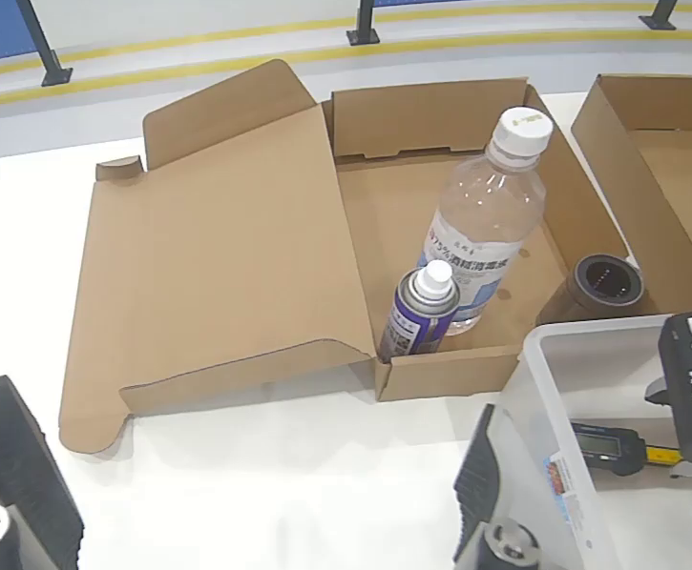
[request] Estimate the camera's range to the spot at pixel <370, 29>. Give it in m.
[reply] About 2.45 meters from the camera.
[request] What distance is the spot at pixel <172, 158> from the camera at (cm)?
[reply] The camera is 53 centimeters from the spot at pixel <172, 158>.
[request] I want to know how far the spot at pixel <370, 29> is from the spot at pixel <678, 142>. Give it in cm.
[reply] Looks like 211 centimeters.
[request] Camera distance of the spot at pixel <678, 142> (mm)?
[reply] 624 millimeters or so.
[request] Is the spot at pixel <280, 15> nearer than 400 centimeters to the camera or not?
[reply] Yes.
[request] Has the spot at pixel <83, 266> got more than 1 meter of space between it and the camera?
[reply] No.
